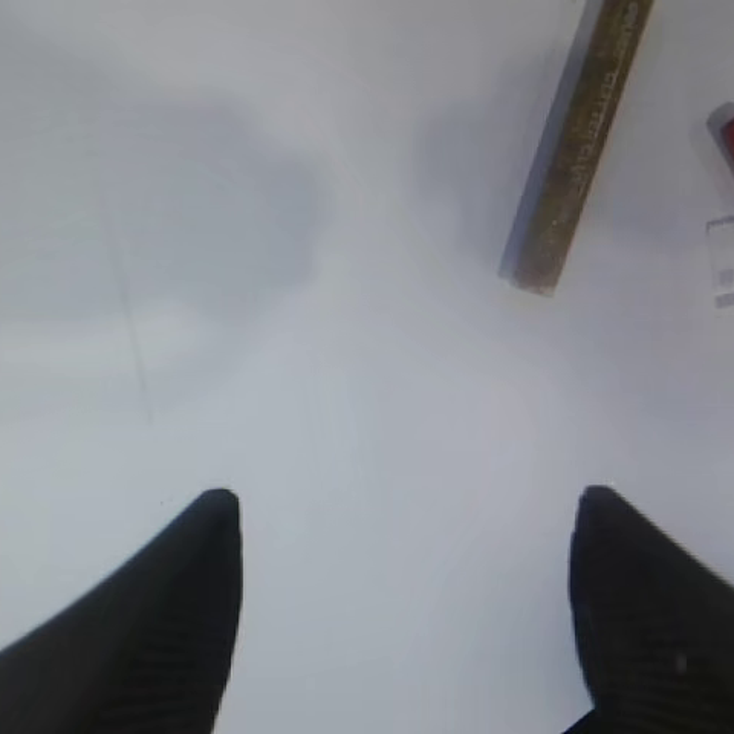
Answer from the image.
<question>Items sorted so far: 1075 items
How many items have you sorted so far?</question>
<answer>1075 items</answer>
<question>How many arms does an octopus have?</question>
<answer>Eight arms</answer>
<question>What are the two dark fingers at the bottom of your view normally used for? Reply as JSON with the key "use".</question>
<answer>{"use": "gripping and holding objects"}</answer>
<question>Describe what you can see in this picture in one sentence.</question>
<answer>Two dark gripper fingers are spread open over a shiny white surface, with a thin brown stick bearing printed text near the top and a couple of partly visible items at the right edge.</answer>
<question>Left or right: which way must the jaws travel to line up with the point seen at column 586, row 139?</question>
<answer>right</answer>
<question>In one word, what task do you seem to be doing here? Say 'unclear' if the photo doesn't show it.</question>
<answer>Unclear</answer>
